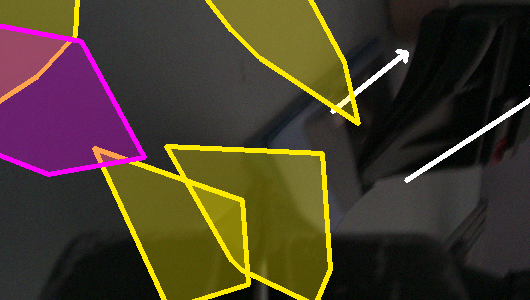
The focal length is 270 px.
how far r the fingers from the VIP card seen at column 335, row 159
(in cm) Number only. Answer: 6.0
